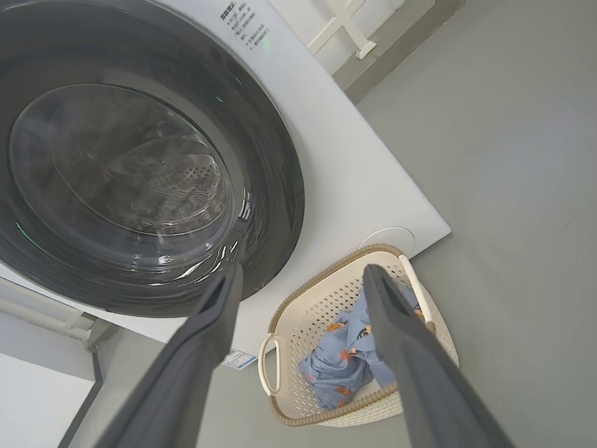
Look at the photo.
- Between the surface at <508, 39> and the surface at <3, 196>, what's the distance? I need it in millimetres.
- 1051 millimeters.
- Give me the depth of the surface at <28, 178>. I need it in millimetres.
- 396 millimeters.
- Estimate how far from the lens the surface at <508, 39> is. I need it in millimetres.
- 734 millimeters.
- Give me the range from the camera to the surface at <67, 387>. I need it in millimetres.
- 1230 millimeters.
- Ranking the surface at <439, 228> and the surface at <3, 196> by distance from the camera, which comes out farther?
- The surface at <439, 228>.
